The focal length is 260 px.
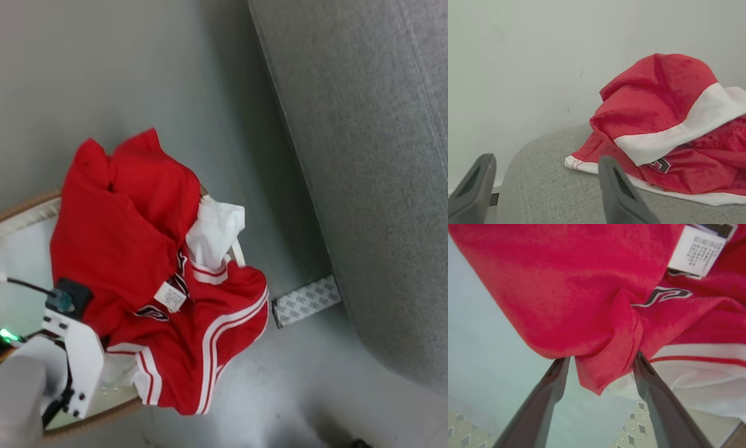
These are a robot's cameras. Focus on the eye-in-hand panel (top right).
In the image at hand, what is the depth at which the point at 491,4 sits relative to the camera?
0.464m

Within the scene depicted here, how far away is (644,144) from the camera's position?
0.212m

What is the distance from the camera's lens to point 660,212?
0.693ft

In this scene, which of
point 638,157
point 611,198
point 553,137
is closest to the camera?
point 611,198

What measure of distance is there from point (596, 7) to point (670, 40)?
0.610ft

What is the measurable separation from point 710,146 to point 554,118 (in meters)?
0.420

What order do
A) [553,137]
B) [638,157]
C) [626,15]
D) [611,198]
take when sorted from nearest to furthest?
[611,198]
[638,157]
[553,137]
[626,15]

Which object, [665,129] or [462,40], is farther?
[462,40]

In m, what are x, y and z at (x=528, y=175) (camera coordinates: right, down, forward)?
(-0.077, 0.072, 0.282)

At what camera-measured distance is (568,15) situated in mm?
521

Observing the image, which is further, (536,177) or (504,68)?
(504,68)

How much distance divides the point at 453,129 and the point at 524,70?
0.199 meters

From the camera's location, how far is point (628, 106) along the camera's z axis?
0.768ft

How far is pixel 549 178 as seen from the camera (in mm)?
265

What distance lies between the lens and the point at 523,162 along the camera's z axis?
0.310 metres

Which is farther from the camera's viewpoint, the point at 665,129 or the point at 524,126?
the point at 524,126

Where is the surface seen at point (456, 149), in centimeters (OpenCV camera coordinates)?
(-31.9, 8.3, 54.4)

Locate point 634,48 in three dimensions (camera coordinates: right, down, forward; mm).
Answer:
(76, -133, 599)

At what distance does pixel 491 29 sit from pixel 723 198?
45.4 centimetres

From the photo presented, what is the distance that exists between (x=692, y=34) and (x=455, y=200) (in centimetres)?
63.8

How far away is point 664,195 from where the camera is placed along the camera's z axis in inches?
8.94

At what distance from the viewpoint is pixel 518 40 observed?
1.657 feet

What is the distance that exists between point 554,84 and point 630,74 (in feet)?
1.111
